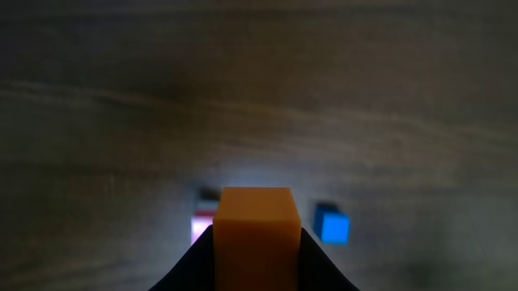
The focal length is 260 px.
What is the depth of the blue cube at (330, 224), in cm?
24.5
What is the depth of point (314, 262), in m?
0.071
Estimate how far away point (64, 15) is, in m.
0.243
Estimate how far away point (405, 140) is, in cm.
28.5
